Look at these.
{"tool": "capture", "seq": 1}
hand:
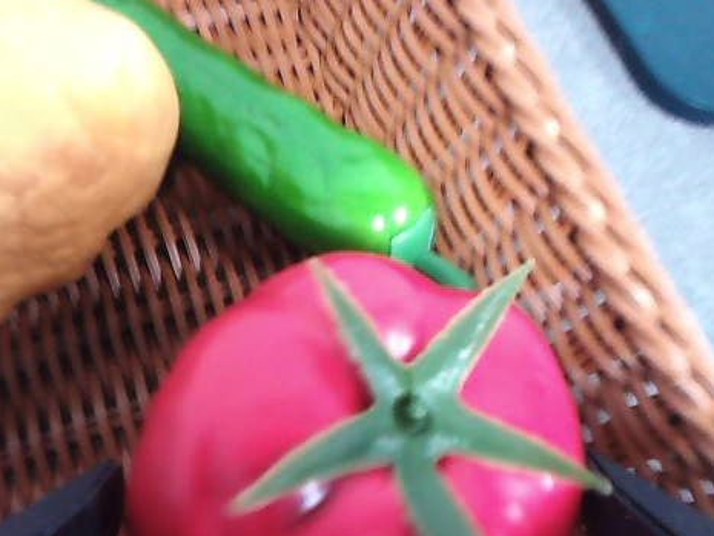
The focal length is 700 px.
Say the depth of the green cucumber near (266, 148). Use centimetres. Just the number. 17.7
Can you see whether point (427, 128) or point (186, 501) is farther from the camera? point (427, 128)
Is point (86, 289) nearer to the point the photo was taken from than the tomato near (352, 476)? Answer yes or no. no
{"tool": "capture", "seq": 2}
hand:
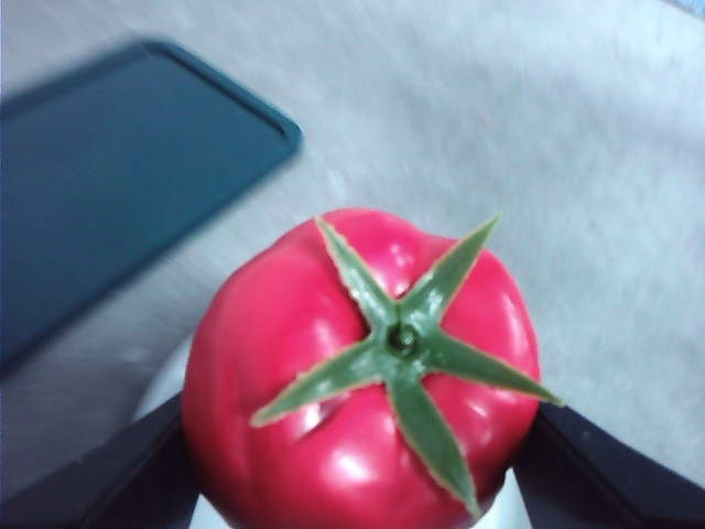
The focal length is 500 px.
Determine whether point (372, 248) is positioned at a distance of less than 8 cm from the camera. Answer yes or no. no
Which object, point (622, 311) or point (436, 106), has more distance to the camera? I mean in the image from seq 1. point (436, 106)
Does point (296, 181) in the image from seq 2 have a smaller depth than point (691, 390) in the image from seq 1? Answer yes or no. no
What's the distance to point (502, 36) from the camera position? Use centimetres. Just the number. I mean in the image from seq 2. 52.5
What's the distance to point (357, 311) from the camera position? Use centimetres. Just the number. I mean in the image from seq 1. 10.9
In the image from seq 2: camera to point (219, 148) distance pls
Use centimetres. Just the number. 33.8
